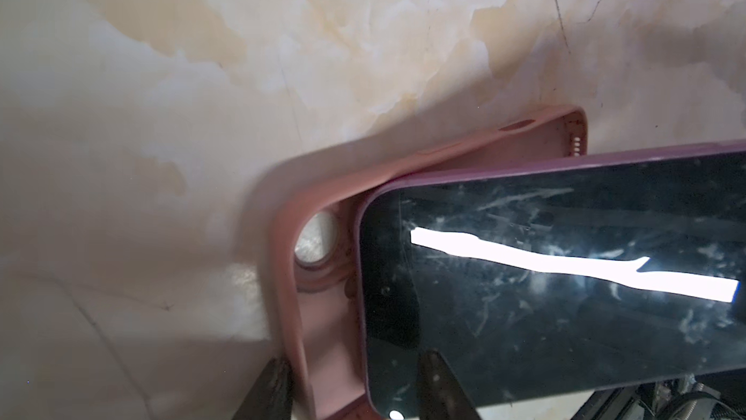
How far does the arm still need to advance before the fingertips are even with the phone case at pixel <316, 287>? In inches, please. Tell me briefly.
Roughly 0.6 in ahead of the tips.
Lining up with the phone case at pixel <316, 287> — what's the left/right and up/down move for the gripper? In inches, please. Tell me briefly.
About 0.4 in to the left and 0.6 in up.
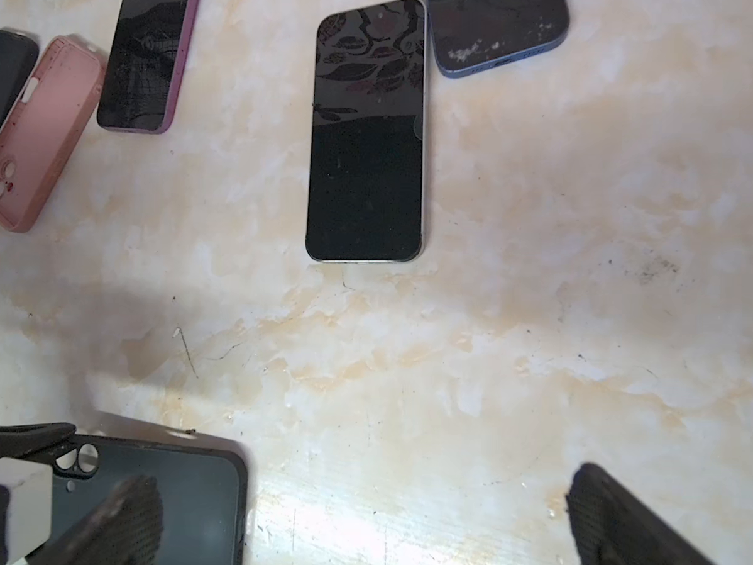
How far does the arm still need to advance before the fingertips are even with the phone at pixel <151, 36>? In inches, please. Tell me briefly.
Roughly 11.6 in ahead of the tips.
Lining up with the phone at pixel <151, 36> — what's the left/right and up/down move for the gripper? In inches, please. Tell me briefly.
About 6.1 in to the left and 3.1 in up.
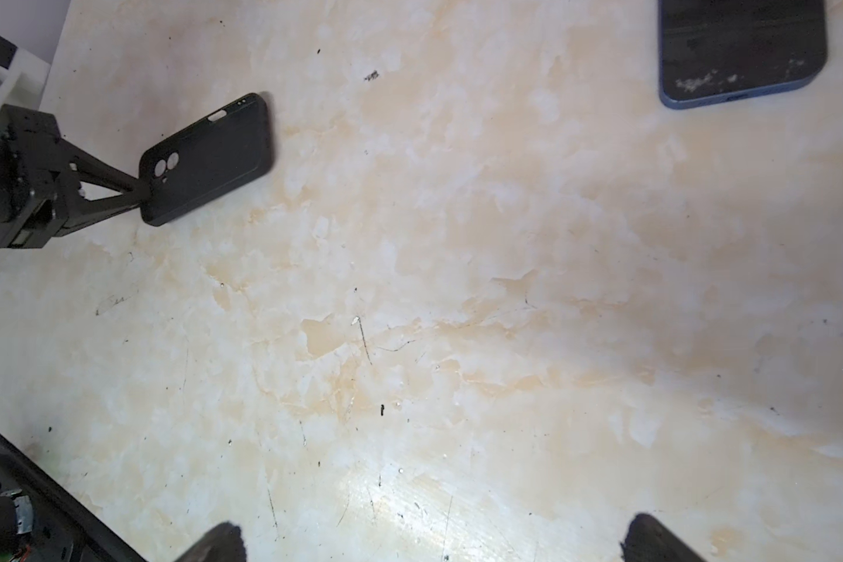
How far does the arm still need to advance before the fingertips are even with the phone at pixel <743, 34>? In inches, please. Tell me briefly.
Roughly 7.1 in ahead of the tips.
Lining up with the phone at pixel <743, 34> — what's the left/right and up/down move for the gripper? In inches, please. Tell me briefly.
About 6.5 in to the right and 4.6 in up.
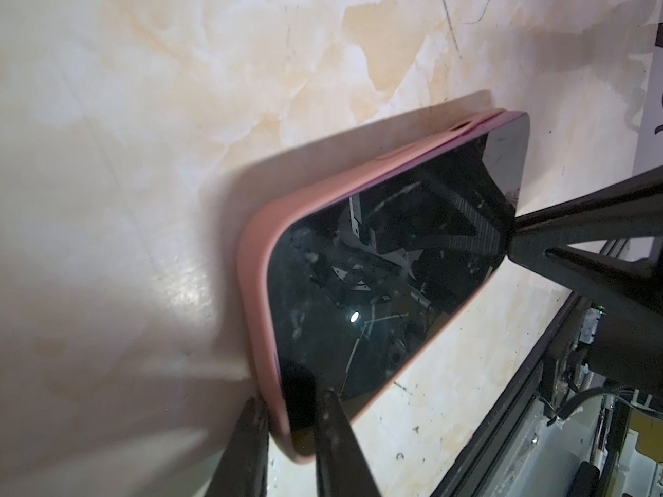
How far does the arm still need to advance before the fingertips are even with the pink phone case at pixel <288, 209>? In inches, please. Tell me briefly.
Roughly 0.5 in ahead of the tips.
Lining up with the pink phone case — what's the left/right and up/down move for the gripper? In inches, please. Tell me briefly.
About 0.0 in to the right and 2.1 in up.
